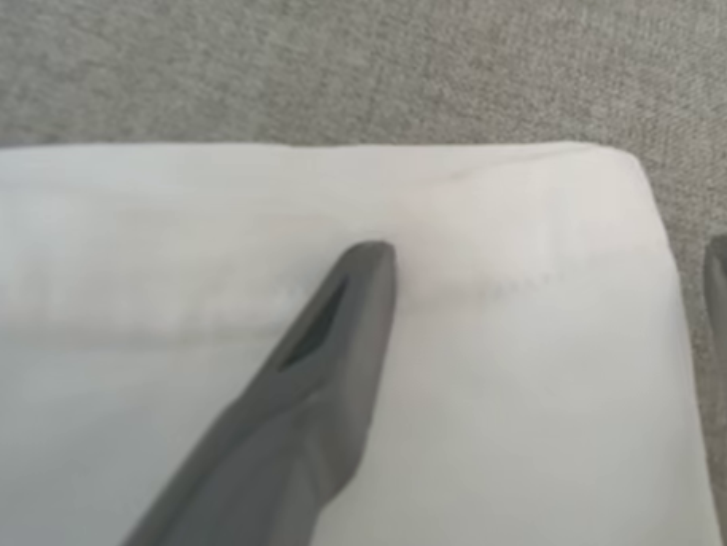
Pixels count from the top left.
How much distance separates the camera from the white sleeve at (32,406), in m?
0.099 metres
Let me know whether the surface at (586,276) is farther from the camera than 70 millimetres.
yes
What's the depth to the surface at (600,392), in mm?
104 millimetres
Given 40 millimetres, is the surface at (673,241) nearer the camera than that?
no
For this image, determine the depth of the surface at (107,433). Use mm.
99 millimetres
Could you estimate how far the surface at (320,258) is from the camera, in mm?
107 millimetres
